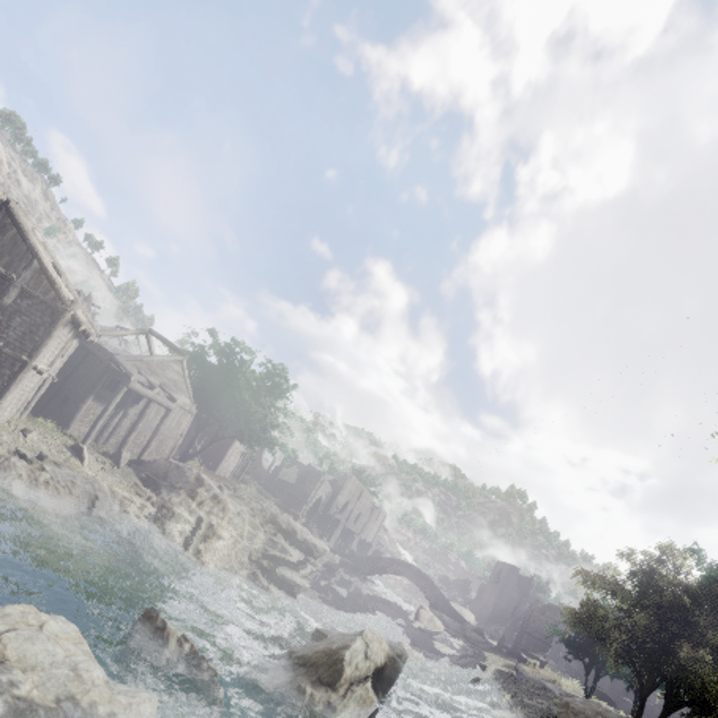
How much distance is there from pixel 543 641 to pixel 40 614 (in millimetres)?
52128

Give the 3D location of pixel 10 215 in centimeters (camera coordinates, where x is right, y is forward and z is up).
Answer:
(-1631, 2541, 656)

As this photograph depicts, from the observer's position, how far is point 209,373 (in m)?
46.8

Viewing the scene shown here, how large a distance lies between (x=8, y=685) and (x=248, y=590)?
22.7 m

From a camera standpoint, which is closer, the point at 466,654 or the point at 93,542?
the point at 93,542

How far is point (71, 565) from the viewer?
18.3 metres

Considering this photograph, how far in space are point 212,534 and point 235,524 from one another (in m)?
3.77

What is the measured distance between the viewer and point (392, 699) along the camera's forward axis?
2158 cm

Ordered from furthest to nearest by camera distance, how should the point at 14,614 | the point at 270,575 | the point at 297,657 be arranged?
the point at 270,575 > the point at 297,657 > the point at 14,614

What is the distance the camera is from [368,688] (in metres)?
15.5

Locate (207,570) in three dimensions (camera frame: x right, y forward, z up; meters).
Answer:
(-8.46, 28.08, -12.04)

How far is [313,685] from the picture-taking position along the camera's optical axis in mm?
14588

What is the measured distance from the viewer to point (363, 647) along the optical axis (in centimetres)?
1612

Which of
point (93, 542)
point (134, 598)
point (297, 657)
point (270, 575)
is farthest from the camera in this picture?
point (270, 575)

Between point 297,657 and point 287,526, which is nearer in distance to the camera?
point 297,657

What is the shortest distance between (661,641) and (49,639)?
90.2 feet

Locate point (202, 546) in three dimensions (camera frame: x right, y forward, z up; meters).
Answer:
(-9.65, 31.18, -11.84)

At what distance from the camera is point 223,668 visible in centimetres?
1629

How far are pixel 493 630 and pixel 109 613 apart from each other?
238ft

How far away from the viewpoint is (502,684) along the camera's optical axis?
32632mm

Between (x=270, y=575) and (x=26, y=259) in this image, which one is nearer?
(x=26, y=259)

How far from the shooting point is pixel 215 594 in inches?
984

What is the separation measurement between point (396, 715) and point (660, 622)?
14.8m
